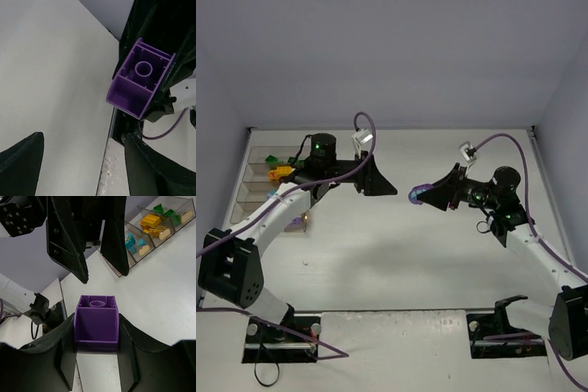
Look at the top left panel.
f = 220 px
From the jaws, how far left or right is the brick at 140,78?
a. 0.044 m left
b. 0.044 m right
b
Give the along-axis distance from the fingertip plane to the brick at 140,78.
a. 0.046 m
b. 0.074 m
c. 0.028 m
a
